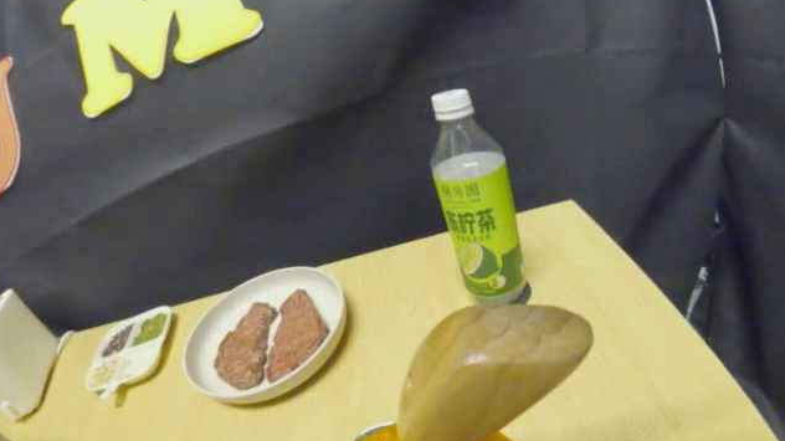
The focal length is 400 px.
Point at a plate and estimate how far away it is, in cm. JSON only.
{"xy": [268, 286], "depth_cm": 47.0}
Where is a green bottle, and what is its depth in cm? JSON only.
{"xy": [467, 155], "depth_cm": 29.4}
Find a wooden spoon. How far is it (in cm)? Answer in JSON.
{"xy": [501, 352], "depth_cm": 7.8}
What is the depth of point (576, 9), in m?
0.472
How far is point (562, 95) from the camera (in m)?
0.551
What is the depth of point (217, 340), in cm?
41.3
